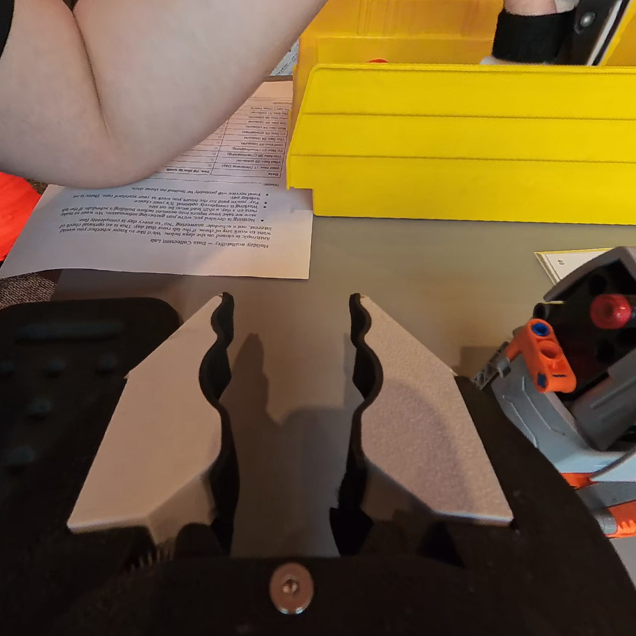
In the actual world, the point at (415, 468) is how far from the point at (319, 335), in m? Round it. Number only.
0.14
Give an estimate of the distance between the yellow bin at (503, 142) and the point at (95, 512). Give it in m. Round it. Number only.
0.25
Estimate depth: the yellow bin at (503, 142). Give it in m. Round it. Number only.
0.22
Please compute the straight-line distance between the point at (533, 351) and the grey table at (407, 268). Give it in m. Round it. Number only.
0.14
Work out how far the point at (533, 351) is from the camera's viewpoint. Give it in m. Round it. Number only.
0.12
Estimate the distance from the camera to the grey table at (407, 268). Give it in m. Round it. Number only.
0.25
